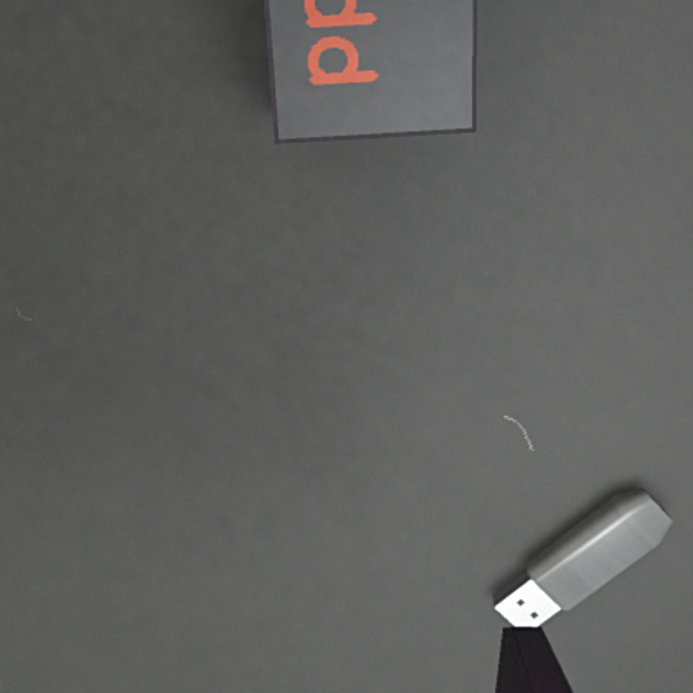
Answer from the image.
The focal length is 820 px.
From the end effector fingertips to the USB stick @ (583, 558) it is ten centimetres.
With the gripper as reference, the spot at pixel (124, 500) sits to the left.
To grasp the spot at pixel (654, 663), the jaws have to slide right.
